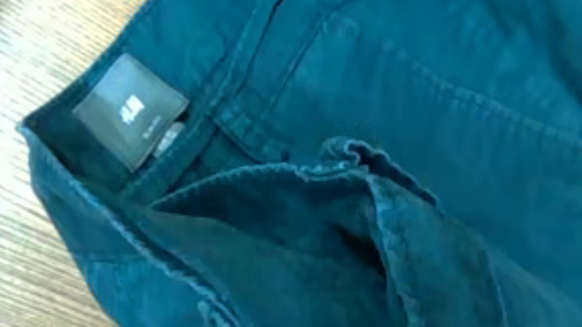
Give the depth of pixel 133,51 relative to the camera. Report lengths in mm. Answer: 273 millimeters
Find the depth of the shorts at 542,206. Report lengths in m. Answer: 0.299 meters
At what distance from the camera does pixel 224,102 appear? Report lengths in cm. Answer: 27.5 centimeters
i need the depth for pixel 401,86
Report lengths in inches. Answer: 11.5 inches
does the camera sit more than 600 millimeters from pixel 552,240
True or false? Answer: false
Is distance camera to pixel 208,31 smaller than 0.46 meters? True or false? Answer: true
